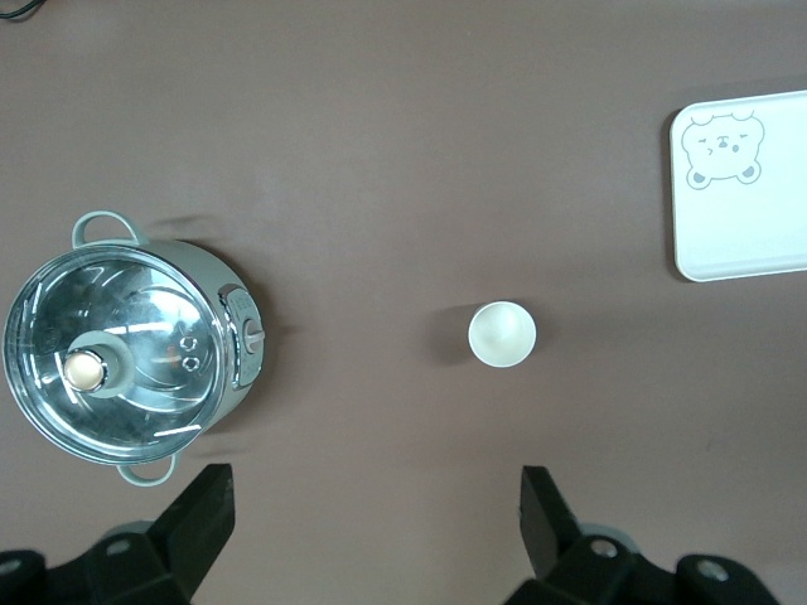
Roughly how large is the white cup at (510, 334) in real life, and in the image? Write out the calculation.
Actual size ≈ 8.2 cm
Edges: (468, 334), (536, 334)
Size in the image = 536 - 468 = 68 px
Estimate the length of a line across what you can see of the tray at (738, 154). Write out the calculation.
Actual size ≈ 22.1 cm
Edges: (738, 98), (738, 276)
Size in the image = 276 - 98 = 178 px
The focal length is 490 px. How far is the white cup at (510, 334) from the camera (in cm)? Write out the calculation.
Distance from the camera = focal length × actual size / size in the image = 490 × 8.2 / 68 = 59.1 cm
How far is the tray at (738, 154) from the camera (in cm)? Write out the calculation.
Distance from the camera = focal length × actual size / size in the image = 490 × 22.1 / 178 = 60.8 cm
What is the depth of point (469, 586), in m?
0.70
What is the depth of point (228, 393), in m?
0.55
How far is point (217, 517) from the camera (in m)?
0.14
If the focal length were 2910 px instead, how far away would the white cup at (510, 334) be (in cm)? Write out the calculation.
Distance from the camera = focal length × actual size / size in the image = 2910 × 8.2 / 68 = 350.9 cm
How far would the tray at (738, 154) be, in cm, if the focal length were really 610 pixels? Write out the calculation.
Distance from the camera = focal length × actual size / size in the image = 610 × 22.1 / 178 = 75.7 cm
